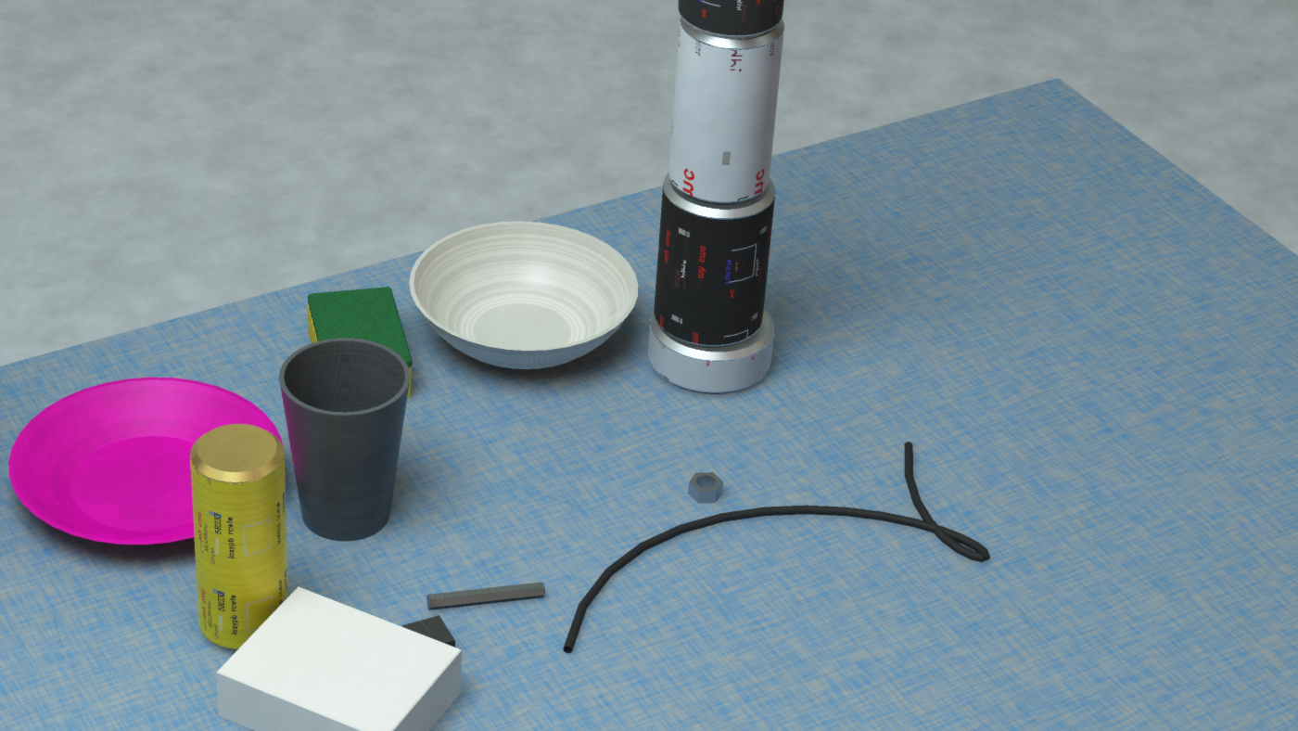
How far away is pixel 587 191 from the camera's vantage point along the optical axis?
337.4cm

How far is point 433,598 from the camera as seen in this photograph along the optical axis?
1.642 metres

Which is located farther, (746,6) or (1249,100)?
(1249,100)

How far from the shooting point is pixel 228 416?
1762 millimetres

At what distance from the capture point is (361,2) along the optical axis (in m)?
3.730

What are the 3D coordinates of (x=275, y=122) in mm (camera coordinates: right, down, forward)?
(-475, -309, 3462)

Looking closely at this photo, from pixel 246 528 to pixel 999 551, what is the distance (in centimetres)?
48.5

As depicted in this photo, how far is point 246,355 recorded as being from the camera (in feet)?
6.054

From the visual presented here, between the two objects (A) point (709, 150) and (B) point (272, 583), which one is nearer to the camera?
(B) point (272, 583)

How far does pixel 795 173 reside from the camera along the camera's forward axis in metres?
2.076

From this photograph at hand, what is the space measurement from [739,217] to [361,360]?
265 mm

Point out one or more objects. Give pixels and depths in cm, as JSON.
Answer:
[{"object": "can", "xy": [724, 114], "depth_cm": 171.9}]

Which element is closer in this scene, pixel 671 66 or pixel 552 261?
pixel 552 261

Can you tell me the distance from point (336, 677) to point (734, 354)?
1.343 feet

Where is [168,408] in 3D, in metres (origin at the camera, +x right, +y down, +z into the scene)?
(-0.313, 0.028, 1.771)

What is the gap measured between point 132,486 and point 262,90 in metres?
1.866

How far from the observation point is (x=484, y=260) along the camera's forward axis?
75.32 inches

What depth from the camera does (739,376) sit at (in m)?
1.832
